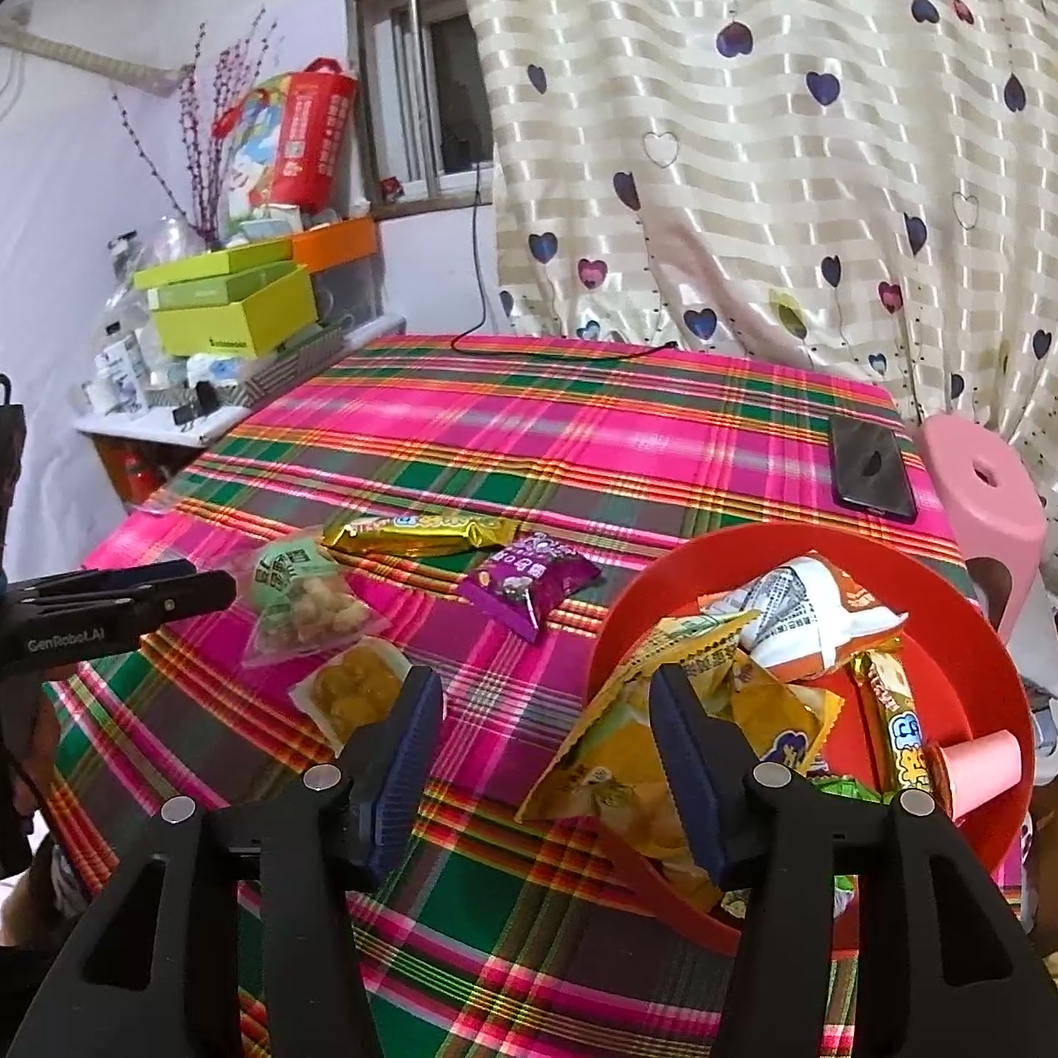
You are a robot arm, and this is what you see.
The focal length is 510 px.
If this photo were cropped to just its left half, would most of the yellow snack bar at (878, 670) survive the crop?
Answer: no
Which should a helper touch first if told to work through the objects from right to left in this photo, the purple packet at (519, 584) or the yellow snack bar?
Answer: the yellow snack bar
